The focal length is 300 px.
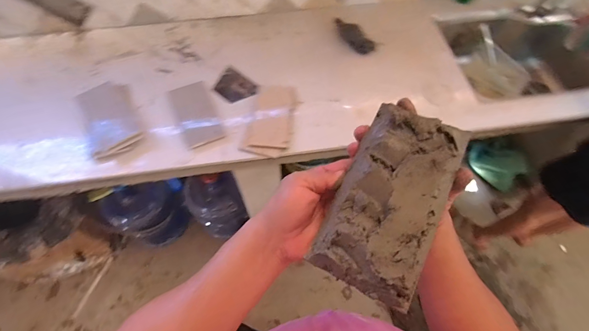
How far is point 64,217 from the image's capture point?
1088mm

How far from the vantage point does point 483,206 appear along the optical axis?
5.157 feet

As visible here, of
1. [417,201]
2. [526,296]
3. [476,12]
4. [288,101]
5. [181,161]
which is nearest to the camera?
[417,201]

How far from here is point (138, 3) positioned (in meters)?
0.909

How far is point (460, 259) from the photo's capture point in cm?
37.7

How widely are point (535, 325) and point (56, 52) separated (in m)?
2.128

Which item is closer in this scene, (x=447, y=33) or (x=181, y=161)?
(x=181, y=161)

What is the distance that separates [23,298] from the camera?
1.370 m

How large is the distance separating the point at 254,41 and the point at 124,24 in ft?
1.363

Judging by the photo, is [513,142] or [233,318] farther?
[513,142]

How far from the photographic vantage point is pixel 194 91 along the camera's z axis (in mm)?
851

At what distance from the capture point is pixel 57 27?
94.9 centimetres

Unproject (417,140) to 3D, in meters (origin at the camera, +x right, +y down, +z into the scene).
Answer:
(0.125, -0.026, 0.309)

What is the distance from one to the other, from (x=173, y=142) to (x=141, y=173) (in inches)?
4.39

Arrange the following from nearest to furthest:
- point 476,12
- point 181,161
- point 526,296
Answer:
point 181,161 → point 476,12 → point 526,296

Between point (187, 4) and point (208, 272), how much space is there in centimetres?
89.7

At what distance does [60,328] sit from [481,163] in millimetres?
2199

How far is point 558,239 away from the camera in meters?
1.466

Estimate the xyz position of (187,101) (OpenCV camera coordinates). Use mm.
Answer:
(-299, -180, 845)

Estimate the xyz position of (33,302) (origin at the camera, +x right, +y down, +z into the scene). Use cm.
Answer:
(-117.5, 61.7, 136.3)

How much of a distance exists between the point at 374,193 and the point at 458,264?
0.585 ft

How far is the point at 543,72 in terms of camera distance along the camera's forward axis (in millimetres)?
1113

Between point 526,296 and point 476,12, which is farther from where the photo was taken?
point 526,296
